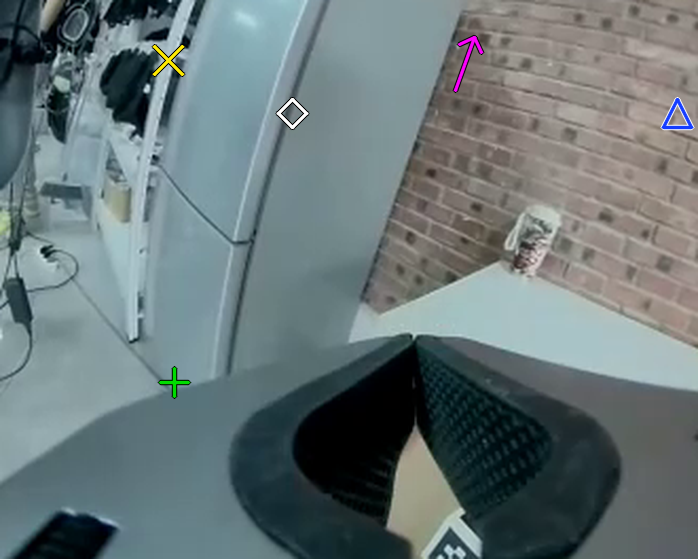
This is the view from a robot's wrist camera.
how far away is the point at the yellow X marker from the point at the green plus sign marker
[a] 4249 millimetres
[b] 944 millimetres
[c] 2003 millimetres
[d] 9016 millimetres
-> [b] 944 millimetres
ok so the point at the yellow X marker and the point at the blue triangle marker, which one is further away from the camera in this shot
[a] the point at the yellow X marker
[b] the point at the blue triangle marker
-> [a] the point at the yellow X marker
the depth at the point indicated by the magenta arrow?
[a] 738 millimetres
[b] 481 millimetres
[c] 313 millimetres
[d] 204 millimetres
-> [a] 738 millimetres
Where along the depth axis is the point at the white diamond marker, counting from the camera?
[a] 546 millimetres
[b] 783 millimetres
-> [a] 546 millimetres
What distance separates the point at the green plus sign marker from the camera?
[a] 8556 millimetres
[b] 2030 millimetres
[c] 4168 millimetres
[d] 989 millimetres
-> [d] 989 millimetres
